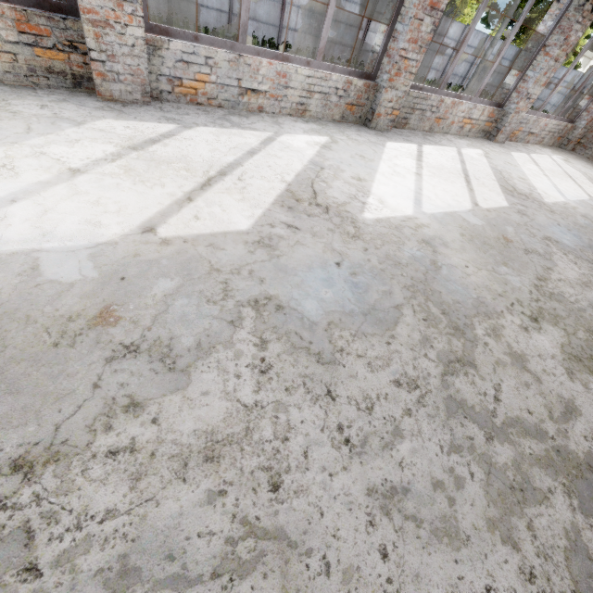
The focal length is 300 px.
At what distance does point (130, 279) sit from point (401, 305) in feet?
6.64

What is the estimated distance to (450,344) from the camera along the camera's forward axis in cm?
227

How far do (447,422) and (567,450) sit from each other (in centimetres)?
83

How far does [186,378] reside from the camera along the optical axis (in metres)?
1.59

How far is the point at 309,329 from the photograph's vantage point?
2.02 metres

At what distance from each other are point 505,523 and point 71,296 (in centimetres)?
265

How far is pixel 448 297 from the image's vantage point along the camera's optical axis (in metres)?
2.68

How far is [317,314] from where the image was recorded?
7.01 ft

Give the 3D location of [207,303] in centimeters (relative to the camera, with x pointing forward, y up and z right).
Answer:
(196, -5, -59)

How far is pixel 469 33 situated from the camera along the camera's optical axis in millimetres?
5652

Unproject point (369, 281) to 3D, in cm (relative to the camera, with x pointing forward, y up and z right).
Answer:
(255, 13, 63)

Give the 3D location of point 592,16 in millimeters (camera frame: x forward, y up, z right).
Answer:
(6344, 5997, 6334)

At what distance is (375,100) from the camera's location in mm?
5539

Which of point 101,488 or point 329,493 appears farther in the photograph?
point 329,493

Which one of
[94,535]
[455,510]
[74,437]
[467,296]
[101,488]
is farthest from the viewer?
[467,296]

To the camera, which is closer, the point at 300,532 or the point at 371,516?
the point at 300,532

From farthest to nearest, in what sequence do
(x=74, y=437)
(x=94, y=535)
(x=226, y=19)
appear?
(x=226, y=19) > (x=74, y=437) > (x=94, y=535)

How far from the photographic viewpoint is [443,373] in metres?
2.05

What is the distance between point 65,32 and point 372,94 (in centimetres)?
463

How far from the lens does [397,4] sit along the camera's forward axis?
4719mm

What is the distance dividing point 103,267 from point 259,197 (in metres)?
1.63

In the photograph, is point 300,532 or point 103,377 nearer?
point 300,532

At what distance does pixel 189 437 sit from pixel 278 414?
45 cm
